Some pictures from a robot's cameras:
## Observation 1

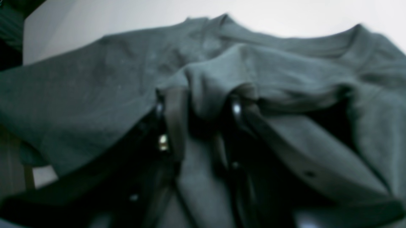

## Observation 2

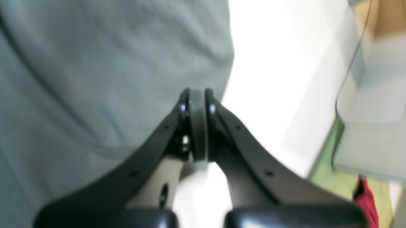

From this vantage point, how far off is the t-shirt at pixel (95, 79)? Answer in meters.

The t-shirt at pixel (95, 79) sits about 0.153 m away.

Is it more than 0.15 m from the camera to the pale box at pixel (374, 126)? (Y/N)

Y.

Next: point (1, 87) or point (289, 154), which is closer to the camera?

point (1, 87)

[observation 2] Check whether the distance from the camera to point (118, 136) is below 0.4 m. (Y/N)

Y.

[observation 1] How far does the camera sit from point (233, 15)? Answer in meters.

It's roughly 0.220 m from the lens.

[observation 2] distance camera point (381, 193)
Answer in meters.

I'd say 0.505 m.

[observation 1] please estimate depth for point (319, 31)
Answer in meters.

Somewhere near 0.189 m.

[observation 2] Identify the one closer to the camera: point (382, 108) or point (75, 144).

Point (75, 144) is the nearer one.

